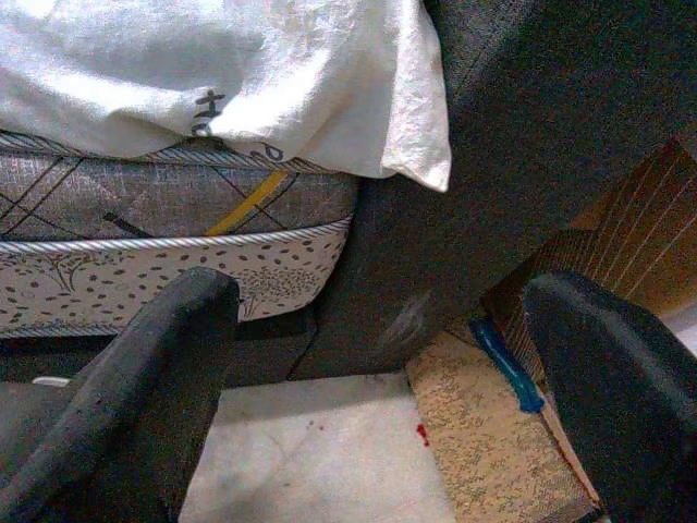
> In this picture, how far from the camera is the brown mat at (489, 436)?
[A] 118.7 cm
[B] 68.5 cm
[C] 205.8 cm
B
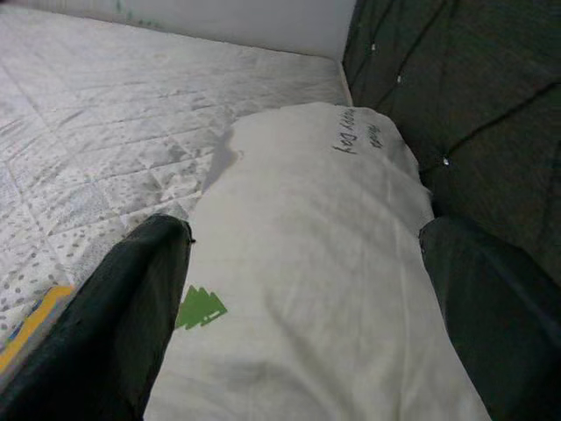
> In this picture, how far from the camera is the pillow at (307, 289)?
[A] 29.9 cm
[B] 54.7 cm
A
